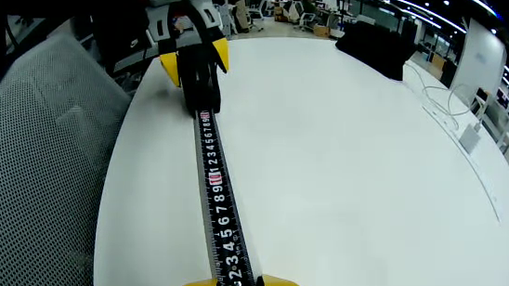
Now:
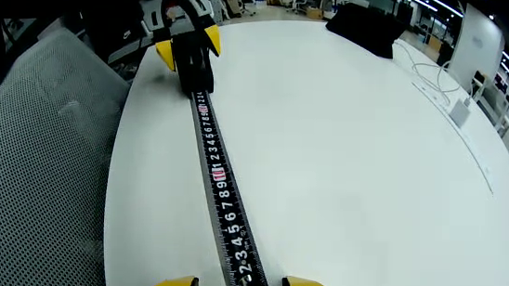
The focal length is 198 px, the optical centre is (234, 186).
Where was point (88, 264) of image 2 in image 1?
[78, 279]
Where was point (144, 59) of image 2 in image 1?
[148, 72]
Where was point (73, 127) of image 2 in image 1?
[72, 133]
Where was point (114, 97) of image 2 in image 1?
[114, 108]
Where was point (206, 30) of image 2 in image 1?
[214, 43]
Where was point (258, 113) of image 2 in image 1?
[264, 135]
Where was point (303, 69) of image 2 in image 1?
[311, 88]
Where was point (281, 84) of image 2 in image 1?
[289, 103]
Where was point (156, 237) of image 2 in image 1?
[149, 262]
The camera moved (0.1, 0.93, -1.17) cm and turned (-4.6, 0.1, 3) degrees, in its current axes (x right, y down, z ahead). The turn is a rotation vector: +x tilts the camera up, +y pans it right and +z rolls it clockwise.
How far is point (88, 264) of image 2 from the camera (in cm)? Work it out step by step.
Match in image 1: (78, 279)
Lens distortion: too large to triangulate
Estimated depth ≈ 14.8 cm
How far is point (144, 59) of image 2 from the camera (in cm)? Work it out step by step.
Match in image 1: (148, 72)
Lens distortion: too large to triangulate
Estimated depth ≈ 38.8 cm
